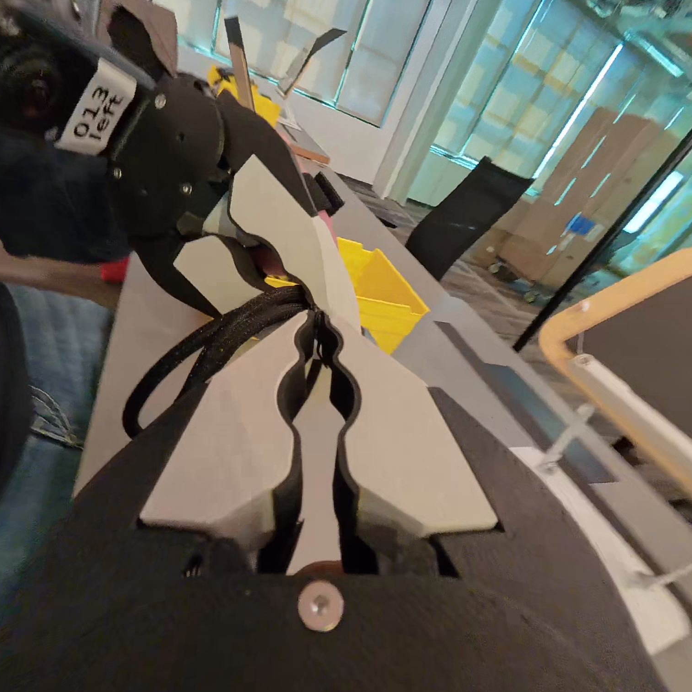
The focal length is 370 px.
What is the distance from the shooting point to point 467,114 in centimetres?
501.3

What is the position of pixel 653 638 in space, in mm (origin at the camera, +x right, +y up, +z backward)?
(289, -279, -370)

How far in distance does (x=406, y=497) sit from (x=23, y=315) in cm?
45.0

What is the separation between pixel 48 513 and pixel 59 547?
0.299m

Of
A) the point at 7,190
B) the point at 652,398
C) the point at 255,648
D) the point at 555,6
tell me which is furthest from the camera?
the point at 555,6

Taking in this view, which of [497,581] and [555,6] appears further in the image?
[555,6]

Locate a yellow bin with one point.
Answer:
(388, 293)

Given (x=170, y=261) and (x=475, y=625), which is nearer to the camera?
(x=475, y=625)

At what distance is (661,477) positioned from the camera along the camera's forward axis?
6.913 ft

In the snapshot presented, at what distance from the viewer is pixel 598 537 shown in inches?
17.79

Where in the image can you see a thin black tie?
(319, 340)

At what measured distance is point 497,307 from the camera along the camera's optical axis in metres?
3.395

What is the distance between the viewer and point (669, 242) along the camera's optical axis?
4.330 meters

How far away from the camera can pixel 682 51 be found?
4304 millimetres

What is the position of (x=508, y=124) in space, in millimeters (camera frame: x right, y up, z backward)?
(2146, 2962, -5234)

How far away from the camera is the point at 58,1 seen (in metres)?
2.398

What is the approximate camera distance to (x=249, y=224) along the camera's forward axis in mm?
165

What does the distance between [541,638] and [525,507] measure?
23mm

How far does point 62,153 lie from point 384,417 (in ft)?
0.995
